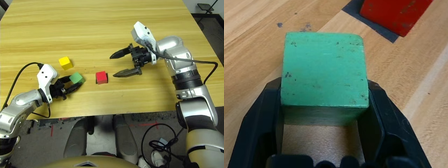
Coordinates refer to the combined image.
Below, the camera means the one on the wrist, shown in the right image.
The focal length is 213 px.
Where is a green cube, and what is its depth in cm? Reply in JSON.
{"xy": [324, 76], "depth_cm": 9.4}
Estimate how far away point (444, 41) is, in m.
0.157
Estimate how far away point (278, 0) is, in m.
0.168
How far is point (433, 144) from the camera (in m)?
0.121
